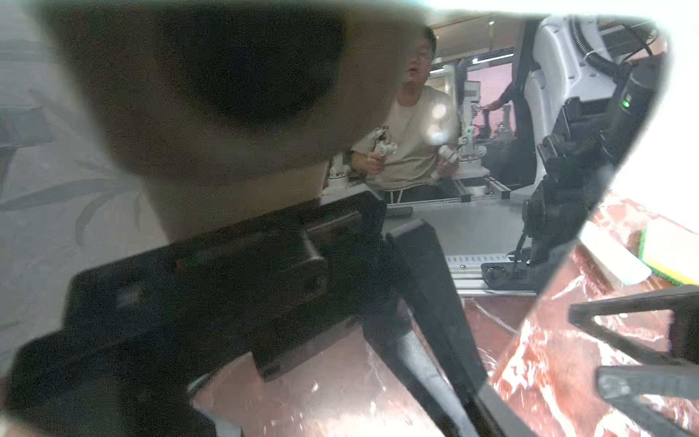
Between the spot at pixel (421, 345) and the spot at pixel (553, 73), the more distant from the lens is the spot at pixel (553, 73).
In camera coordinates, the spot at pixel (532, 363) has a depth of 23.8 centimetres.
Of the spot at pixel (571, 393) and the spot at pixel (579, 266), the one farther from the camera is the spot at pixel (579, 266).
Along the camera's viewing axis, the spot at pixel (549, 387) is 22.7 centimetres out.
